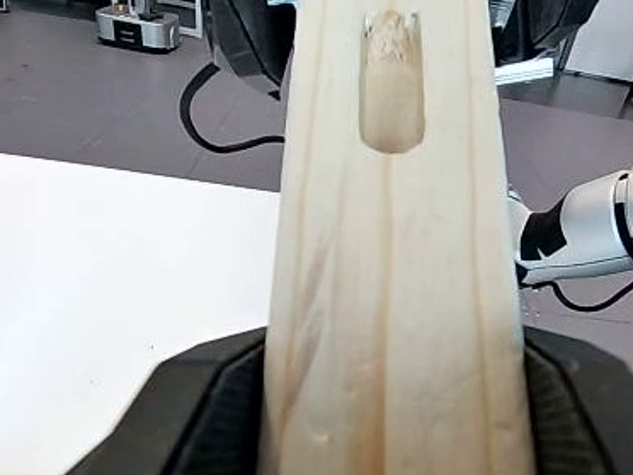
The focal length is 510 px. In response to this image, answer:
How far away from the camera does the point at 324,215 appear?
8.9 cm

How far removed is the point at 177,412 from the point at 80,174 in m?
0.789

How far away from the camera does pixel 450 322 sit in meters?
0.077

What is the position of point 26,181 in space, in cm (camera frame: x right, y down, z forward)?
(-37.5, -6.8, 75.3)

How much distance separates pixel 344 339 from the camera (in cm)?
7.8

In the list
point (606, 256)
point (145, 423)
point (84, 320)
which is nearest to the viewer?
point (145, 423)

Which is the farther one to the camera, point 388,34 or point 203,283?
point 203,283

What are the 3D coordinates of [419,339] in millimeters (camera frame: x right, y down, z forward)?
(16, 16, 77)

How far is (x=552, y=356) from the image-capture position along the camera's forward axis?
6.8cm

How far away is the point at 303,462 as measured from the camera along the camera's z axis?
70 mm

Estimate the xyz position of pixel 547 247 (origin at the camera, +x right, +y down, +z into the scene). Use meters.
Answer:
(0.171, 0.007, 0.367)

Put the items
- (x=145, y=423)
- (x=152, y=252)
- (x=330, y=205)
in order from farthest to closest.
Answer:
(x=152, y=252) → (x=330, y=205) → (x=145, y=423)

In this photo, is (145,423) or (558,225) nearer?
(145,423)

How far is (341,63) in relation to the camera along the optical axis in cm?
10.5

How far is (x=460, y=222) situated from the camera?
0.281 feet

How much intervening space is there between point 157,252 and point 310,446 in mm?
602

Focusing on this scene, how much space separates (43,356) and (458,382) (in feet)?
1.638

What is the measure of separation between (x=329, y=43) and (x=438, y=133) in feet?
0.098

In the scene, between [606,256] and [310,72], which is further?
[606,256]

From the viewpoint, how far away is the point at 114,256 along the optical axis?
2.072 feet

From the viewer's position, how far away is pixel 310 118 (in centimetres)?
9.9

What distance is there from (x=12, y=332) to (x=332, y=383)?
1.715 ft

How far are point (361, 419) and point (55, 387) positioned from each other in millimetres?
458
